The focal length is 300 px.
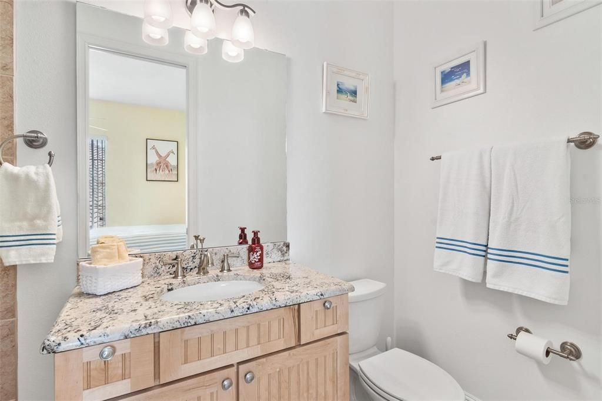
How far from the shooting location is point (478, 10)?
156 centimetres

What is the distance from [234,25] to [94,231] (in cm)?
106

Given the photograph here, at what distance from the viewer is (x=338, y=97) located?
176 cm

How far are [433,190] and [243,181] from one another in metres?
1.11

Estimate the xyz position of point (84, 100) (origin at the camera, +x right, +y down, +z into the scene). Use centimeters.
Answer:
(-84, -39, 117)

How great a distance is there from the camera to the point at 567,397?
1236 millimetres

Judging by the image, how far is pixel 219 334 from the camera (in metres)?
0.90

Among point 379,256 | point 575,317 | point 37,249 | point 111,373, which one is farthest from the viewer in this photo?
point 379,256

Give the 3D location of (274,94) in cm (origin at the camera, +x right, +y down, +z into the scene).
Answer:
(-14, -55, 157)

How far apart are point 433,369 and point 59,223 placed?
5.57ft

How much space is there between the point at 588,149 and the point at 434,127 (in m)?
0.72

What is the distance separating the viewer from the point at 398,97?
6.53ft

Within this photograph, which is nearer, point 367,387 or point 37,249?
point 37,249

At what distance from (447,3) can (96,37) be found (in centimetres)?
180

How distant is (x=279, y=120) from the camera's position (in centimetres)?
158

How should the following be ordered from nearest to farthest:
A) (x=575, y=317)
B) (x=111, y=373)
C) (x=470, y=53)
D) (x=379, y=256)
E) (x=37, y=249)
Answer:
(x=111, y=373)
(x=37, y=249)
(x=575, y=317)
(x=470, y=53)
(x=379, y=256)

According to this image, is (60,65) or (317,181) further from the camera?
(317,181)

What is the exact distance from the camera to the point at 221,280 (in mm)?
1254

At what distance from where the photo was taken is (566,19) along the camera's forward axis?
1.25m

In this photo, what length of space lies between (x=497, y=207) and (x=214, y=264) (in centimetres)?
132

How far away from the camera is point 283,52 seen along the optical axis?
160 cm

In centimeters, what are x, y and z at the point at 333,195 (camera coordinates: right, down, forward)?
(19, -3, 176)

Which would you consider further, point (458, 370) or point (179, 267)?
point (458, 370)
